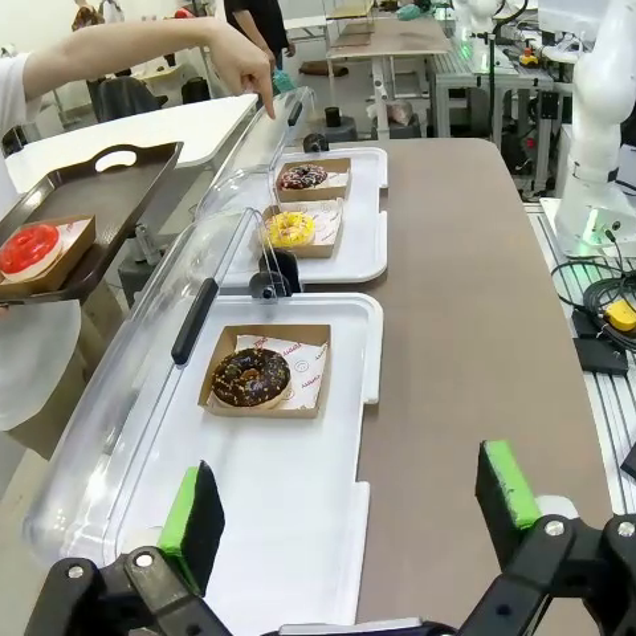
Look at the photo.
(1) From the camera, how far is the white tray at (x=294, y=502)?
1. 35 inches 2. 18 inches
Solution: 2
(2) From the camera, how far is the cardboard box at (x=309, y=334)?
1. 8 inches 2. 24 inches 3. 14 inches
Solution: 2
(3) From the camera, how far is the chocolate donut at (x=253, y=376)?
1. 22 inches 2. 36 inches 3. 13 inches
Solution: 1
